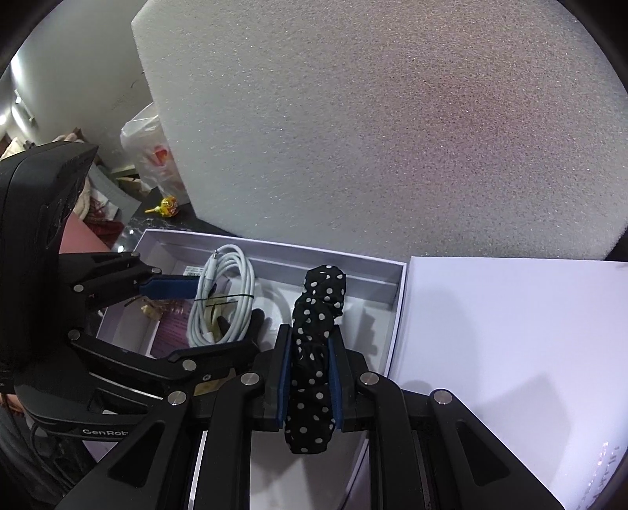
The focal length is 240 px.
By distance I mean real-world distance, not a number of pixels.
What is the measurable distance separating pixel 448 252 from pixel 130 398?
6.42 inches

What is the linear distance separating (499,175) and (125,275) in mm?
205

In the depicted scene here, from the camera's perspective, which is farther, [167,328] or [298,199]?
[167,328]

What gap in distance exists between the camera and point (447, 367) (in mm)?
80

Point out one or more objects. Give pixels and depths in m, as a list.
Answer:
- foam sheet [393,126]: 0.081 m
- lid [510,345]: 0.068 m
- dotted scrunchie [316,353]: 0.102 m
- lollipop [167,207]: 0.260 m
- open box [353,263]: 0.132 m

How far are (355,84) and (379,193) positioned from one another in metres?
0.054

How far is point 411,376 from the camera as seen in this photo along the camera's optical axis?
86mm

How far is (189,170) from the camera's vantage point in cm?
19.3

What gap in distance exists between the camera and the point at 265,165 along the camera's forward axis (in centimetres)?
13.9

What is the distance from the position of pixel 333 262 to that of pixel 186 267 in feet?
0.464

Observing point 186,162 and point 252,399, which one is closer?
point 252,399

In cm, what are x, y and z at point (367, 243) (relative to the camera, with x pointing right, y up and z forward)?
(3.5, 1.5, 14.4)

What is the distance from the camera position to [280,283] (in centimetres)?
18.7

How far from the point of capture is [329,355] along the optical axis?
101 mm

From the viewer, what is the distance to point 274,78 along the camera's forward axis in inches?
3.43

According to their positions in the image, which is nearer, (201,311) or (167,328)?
(201,311)

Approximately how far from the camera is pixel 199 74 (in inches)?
3.98

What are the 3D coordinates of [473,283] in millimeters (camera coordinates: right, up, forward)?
(74, -7, 91)
